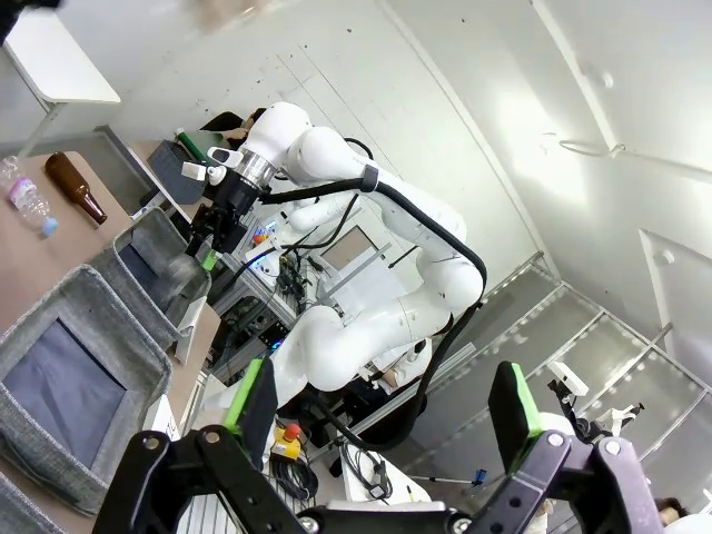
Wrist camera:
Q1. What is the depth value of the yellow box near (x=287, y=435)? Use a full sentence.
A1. From the viewpoint of this photo, the yellow box near (x=287, y=435) is 101 centimeters away.

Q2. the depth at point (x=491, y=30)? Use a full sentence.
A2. The z-distance from the camera to point (x=491, y=30) is 222 centimeters.

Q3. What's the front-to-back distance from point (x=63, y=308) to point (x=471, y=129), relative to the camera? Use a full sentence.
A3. From the camera, point (x=471, y=129) is more distant than point (x=63, y=308) by 268 centimeters.

